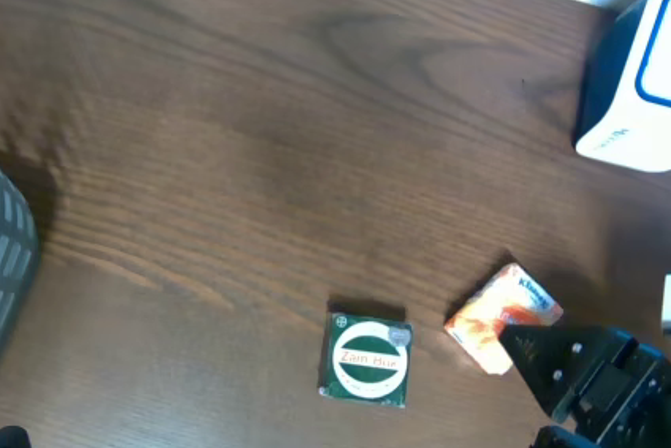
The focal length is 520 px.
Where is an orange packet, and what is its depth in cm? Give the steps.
Pixel: (513, 299)
Endpoints: (470, 353), (539, 286)
Size in the image = sqrt((539 - 470)**2 + (353 - 286)**2) = 96 px
Real size ~ 7.5 cm
Depth = focal length * real size / size in the image = 520 * 7.5 / 96 = 40.6 cm
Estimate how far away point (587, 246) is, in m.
0.436
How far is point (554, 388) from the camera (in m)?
0.313
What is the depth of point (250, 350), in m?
0.406
